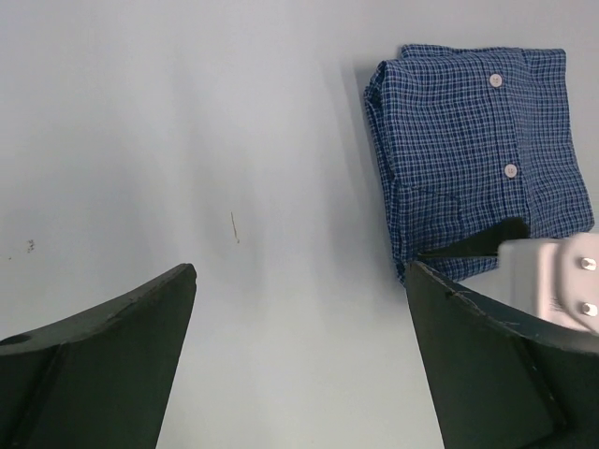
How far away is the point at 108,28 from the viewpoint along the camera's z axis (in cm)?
27.0

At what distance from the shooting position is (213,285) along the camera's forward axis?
28.1 cm

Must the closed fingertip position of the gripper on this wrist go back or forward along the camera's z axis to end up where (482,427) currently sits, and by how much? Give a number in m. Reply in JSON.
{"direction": "back", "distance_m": 0.062}

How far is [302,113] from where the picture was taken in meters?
0.32

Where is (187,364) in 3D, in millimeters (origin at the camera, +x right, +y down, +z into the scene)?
(-84, 103, 269)

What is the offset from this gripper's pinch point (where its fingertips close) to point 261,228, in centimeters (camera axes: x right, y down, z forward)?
(-3.0, -1.4, 14.8)

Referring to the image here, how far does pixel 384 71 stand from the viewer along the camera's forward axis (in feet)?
1.04

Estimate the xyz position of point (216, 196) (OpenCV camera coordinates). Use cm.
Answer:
(-6.6, -2.1, 28.7)

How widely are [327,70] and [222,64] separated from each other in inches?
3.70

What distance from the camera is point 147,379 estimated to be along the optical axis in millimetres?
105

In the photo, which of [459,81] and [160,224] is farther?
[459,81]

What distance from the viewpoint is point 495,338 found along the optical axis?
0.265ft

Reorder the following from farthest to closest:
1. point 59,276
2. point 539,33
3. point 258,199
point 539,33
point 258,199
point 59,276

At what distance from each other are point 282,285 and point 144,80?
18.9 centimetres

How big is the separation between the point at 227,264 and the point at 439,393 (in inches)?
7.87

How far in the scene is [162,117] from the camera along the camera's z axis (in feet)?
0.91

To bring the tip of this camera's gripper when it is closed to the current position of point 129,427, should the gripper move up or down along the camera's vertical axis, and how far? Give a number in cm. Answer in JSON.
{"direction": "down", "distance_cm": 3.5}

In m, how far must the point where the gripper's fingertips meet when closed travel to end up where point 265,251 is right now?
0.15

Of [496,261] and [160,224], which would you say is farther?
[496,261]

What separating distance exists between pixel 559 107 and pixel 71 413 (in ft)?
1.62

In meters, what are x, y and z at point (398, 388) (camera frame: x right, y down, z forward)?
(0.088, 0.150, 0.331)

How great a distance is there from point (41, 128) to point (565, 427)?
12.16 inches

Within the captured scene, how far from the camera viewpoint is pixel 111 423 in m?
0.09

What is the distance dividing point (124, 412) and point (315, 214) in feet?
0.78

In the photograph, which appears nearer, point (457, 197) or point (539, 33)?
point (457, 197)

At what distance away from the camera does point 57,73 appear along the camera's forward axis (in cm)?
25.7

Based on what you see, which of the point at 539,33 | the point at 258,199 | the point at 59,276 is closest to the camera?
the point at 59,276
